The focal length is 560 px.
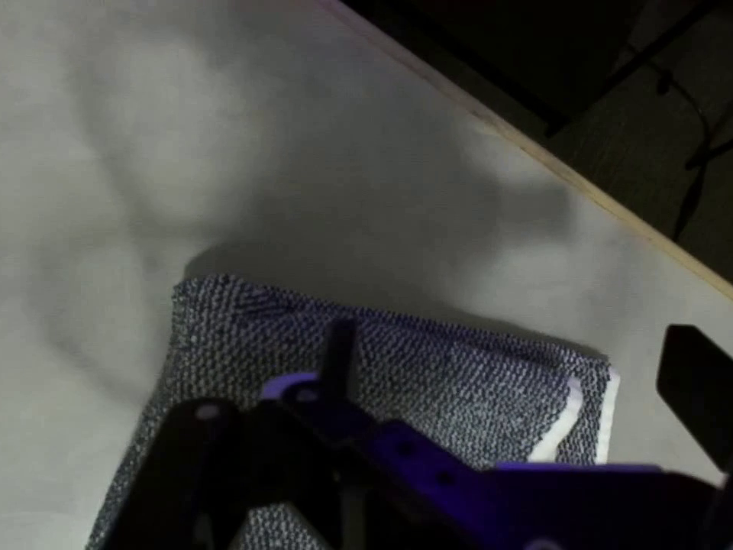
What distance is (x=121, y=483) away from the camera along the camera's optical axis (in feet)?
0.696

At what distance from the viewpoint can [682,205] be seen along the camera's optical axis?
1.372 metres

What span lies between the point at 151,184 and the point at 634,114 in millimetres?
1378

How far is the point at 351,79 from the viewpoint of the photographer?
0.292 metres

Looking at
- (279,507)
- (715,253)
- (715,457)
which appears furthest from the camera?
(715,253)

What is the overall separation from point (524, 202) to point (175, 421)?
24.5 cm

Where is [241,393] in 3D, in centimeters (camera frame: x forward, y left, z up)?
(21.4, 4.6, -4.4)

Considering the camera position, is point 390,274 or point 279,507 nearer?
point 279,507

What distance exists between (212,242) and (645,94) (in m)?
1.411

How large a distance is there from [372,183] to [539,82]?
0.146 meters

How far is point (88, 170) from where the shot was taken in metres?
0.261

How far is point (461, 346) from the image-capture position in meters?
0.247

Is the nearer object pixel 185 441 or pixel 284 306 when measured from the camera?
pixel 185 441

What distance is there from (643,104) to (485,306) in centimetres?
131.6

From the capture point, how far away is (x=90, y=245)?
259 millimetres

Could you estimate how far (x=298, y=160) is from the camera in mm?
283

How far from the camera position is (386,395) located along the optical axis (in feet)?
0.750

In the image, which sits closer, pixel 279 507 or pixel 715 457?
pixel 715 457

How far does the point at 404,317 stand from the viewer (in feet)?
0.898

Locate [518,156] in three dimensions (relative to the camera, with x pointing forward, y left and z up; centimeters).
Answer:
(30.8, -8.5, 6.6)

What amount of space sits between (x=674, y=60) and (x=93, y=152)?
60.64 inches

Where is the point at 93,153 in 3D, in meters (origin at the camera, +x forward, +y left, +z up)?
(0.262, 0.122, 0.055)

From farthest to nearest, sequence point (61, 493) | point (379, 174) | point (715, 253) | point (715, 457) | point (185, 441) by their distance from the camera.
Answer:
point (715, 253) > point (379, 174) > point (61, 493) > point (715, 457) > point (185, 441)
